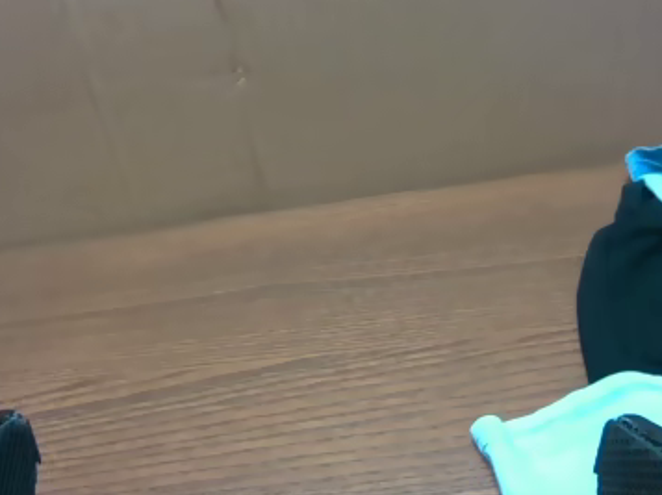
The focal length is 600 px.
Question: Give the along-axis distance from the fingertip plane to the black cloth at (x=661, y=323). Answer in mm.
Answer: Approx. 243 mm.

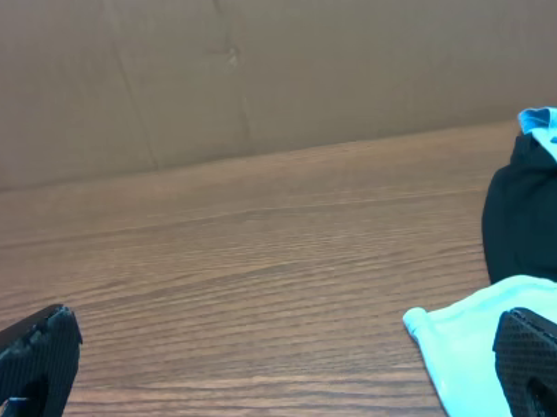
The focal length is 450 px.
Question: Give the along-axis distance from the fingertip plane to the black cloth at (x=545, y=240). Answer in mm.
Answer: Approx. 241 mm.

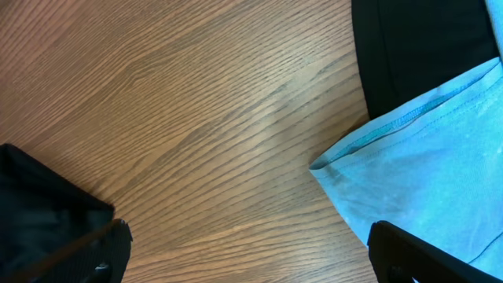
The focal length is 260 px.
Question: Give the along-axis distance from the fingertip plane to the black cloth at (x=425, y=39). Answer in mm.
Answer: Approx. 153 mm.

